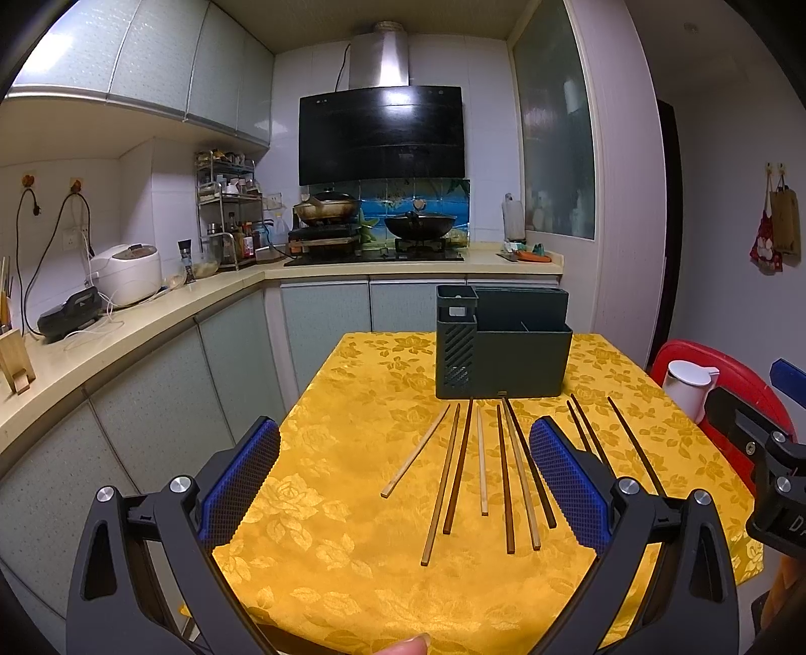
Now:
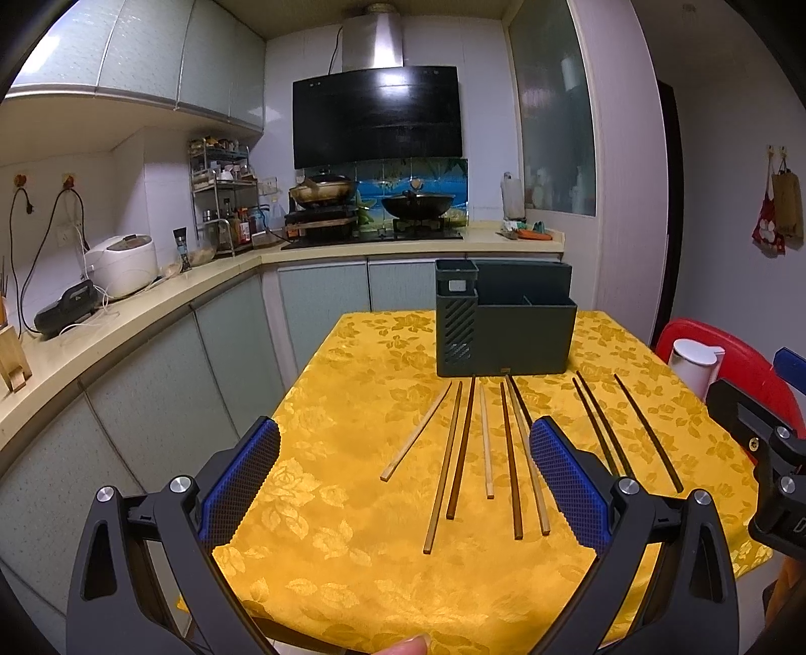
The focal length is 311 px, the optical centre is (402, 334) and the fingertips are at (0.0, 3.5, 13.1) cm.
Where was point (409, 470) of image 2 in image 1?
[408, 487]
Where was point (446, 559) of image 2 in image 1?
[442, 571]
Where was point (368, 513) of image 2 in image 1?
[369, 528]
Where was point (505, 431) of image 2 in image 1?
[500, 452]
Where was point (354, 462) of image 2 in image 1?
[356, 480]
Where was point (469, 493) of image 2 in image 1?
[465, 511]
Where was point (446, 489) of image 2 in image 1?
[443, 506]
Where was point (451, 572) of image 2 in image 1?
[446, 583]
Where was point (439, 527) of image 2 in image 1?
[436, 542]
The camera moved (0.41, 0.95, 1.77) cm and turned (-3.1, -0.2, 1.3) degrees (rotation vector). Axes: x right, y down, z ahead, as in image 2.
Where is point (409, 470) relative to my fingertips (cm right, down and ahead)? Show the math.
Same point in image 1: (408, 487)
Lens distortion: small
With the camera's turn undone = (408, 487) rotated by (3.1, 0.2, -1.3) degrees = (412, 466)
Parallax in y = 466 − 470 = -4 px, too small to triangulate
Depth ≈ 29.7 cm
Right of the camera ≈ 0.8 cm
Down from the camera ≈ 13.8 cm
From the fingertips = (right, down, depth) − fingertips = (0.8, 13.8, 29.7) − (0.0, 3.5, 13.1) = (0.8, 10.3, 16.6) cm
Is that point where the fingertips would close? no
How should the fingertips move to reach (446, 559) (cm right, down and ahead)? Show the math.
Same point in image 1: (442, 571)
Lens distortion: too large to triangulate
Depth ≈ 20.0 cm
Right of the camera ≈ 3.5 cm
Down from the camera ≈ 18.0 cm
From the fingertips = (right, down, depth) − fingertips = (3.5, 18.0, 20.0) − (0.0, 3.5, 13.1) = (3.5, 14.5, 6.9) cm
Is that point where the fingertips would close? no
